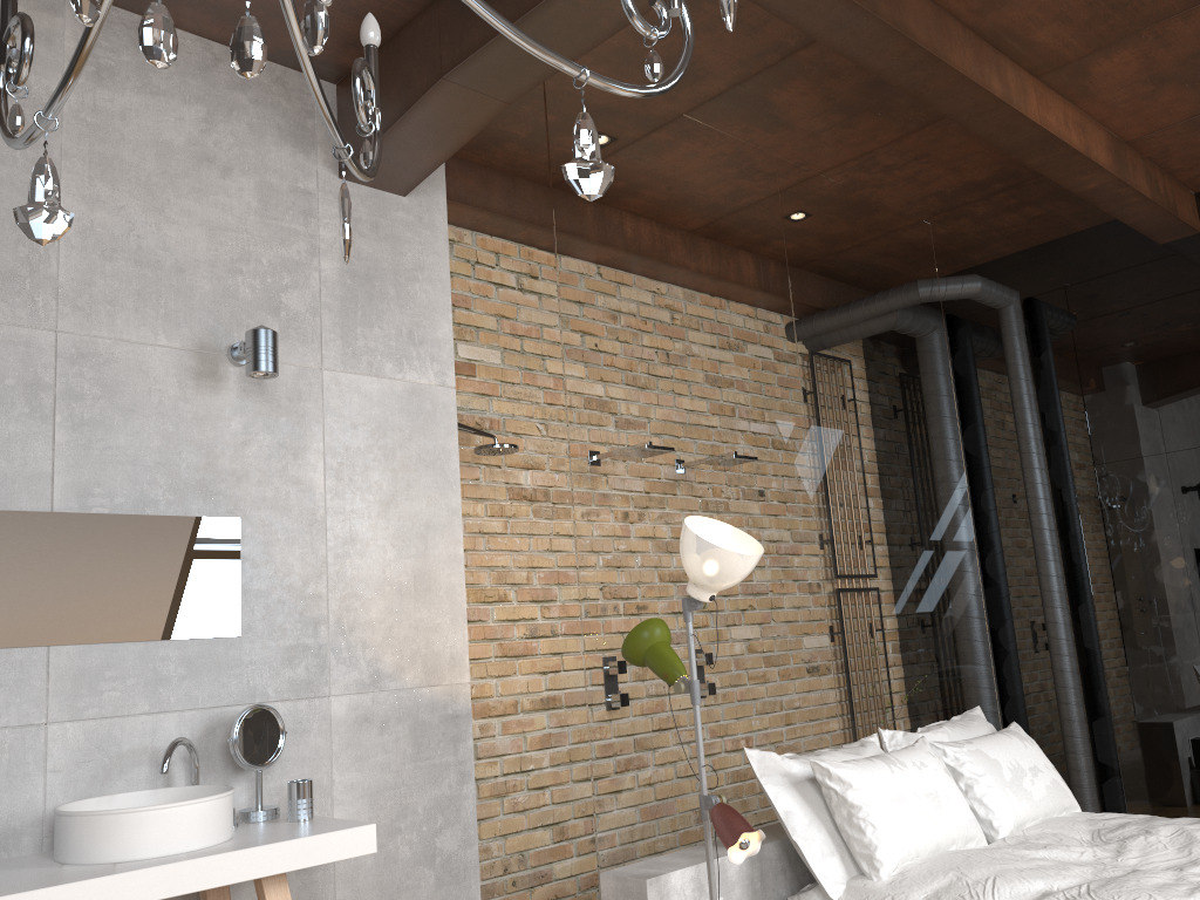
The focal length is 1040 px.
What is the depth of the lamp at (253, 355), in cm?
338.0
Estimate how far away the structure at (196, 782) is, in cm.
298.1
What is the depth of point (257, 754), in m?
3.09
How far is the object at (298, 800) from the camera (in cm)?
304.5
